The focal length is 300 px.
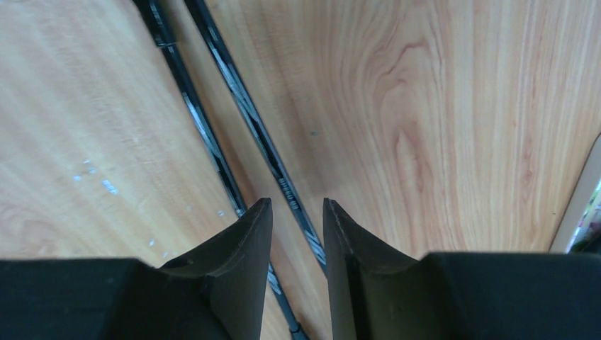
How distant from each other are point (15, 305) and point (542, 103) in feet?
0.756

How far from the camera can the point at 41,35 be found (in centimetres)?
10.9

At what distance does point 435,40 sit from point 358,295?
130mm

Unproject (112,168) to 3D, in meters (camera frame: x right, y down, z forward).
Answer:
(-0.084, 0.000, 0.137)

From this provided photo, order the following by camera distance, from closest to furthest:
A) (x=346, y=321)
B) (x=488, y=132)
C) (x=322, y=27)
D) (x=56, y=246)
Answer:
(x=346, y=321), (x=322, y=27), (x=56, y=246), (x=488, y=132)

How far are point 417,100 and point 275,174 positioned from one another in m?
0.083

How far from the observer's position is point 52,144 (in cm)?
12.7

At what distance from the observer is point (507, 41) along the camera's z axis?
0.497ft

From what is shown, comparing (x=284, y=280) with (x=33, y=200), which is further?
(x=284, y=280)

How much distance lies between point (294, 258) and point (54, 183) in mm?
130

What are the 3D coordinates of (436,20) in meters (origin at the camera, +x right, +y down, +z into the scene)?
(0.064, -0.068, 0.138)

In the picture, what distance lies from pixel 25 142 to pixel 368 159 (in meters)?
0.157

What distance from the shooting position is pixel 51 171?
13.2 centimetres

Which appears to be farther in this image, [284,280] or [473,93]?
[284,280]

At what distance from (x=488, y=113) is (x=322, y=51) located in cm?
10.6

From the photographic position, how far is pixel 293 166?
15.8 centimetres

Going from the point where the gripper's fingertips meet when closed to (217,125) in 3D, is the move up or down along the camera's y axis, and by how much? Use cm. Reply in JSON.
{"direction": "up", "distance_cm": 3.8}

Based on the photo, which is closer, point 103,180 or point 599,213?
point 103,180

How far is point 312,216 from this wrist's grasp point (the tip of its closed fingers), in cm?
3.3

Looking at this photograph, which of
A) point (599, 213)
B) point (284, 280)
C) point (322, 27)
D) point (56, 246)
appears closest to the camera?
point (322, 27)

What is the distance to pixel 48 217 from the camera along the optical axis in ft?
0.465

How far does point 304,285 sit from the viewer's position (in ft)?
0.671

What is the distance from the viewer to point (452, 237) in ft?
0.707

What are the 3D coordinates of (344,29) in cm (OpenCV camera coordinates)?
(2.1, -6.0, 13.1)

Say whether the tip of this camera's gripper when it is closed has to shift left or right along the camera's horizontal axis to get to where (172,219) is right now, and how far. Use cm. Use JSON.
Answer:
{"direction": "left", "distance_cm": 5.9}

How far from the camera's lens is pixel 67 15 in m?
0.108

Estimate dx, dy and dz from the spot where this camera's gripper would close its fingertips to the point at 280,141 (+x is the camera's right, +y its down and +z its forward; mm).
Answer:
(-2, -31, 1)
